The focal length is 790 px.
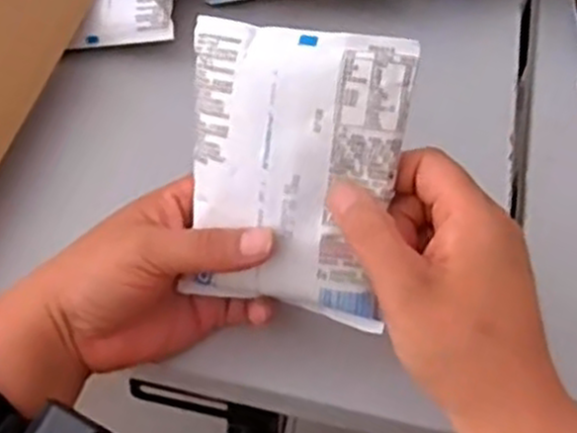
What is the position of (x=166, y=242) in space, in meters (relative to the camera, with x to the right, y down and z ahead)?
(-0.054, 0.011, 0.350)

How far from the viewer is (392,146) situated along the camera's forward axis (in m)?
0.335

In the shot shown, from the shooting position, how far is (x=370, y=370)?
0.413 metres

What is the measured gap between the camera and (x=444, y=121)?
1.626 feet

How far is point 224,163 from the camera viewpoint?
1.154ft

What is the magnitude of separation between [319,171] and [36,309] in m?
0.138

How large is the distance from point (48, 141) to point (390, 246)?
25.8 centimetres

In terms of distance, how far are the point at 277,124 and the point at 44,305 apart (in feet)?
0.422

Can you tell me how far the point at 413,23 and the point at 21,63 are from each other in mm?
262

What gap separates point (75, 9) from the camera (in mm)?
487

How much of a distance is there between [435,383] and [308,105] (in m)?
0.123

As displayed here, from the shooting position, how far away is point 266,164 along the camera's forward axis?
345 millimetres

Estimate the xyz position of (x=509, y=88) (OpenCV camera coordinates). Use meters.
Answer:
(0.144, -0.084, 0.512)

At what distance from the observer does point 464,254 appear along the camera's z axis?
0.307 meters

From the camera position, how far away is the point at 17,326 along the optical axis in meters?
0.349

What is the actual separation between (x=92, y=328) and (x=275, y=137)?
116 mm

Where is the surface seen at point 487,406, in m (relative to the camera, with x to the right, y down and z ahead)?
(0.073, 0.069, 0.295)

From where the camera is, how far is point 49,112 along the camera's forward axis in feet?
1.576

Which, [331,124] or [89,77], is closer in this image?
[331,124]

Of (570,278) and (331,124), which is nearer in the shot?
(331,124)
